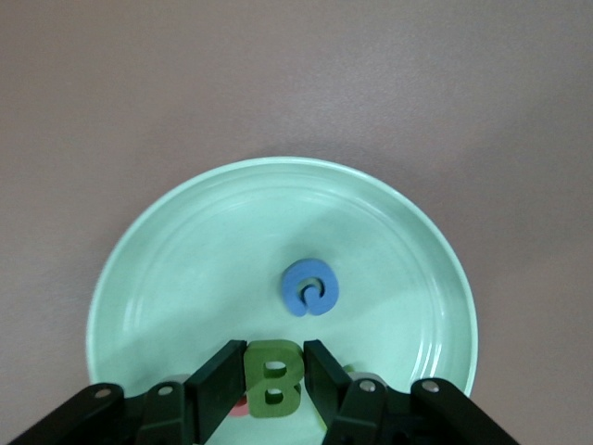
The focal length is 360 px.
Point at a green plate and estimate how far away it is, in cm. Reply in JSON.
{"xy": [188, 285], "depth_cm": 20.0}
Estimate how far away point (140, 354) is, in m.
0.197
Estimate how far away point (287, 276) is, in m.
0.194
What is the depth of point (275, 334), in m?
0.205
